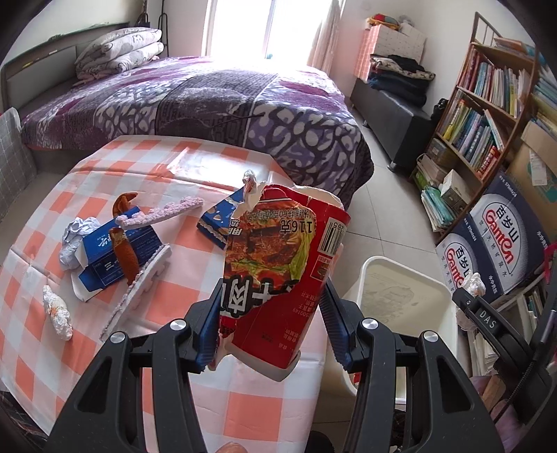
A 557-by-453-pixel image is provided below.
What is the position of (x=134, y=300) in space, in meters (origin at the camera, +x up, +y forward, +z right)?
(-0.078, 0.195, -0.158)

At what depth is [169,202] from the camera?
314 millimetres

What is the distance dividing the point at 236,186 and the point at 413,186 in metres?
1.130

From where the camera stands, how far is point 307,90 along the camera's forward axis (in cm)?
61.2

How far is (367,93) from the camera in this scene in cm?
143.8

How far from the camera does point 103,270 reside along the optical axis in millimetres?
204

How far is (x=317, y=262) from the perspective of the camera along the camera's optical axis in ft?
0.292

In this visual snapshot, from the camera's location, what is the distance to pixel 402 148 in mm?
956

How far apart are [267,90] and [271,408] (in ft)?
2.325

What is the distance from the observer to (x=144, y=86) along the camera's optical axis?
1.682 feet

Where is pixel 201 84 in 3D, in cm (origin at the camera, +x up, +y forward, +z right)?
(44.4, 51.3, -22.0)

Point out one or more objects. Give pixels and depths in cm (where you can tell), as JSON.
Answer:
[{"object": "pink strip", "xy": [160, 214], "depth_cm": 25.8}, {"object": "crumpled paper ball", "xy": [75, 240]}, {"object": "open blue box", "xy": [118, 258], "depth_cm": 20.3}, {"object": "orange-and-white checked table", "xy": [174, 167], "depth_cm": 36.8}, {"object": "small foil wrapper", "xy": [57, 312]}, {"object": "torn red noodle carton", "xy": [279, 271], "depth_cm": 8.3}]

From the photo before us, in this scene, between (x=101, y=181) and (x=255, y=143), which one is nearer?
(x=101, y=181)

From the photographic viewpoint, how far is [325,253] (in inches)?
3.52

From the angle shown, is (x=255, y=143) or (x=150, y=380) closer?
(x=150, y=380)

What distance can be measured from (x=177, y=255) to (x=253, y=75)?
2.492 ft

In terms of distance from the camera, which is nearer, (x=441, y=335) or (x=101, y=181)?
(x=441, y=335)

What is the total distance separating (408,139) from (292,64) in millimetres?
989
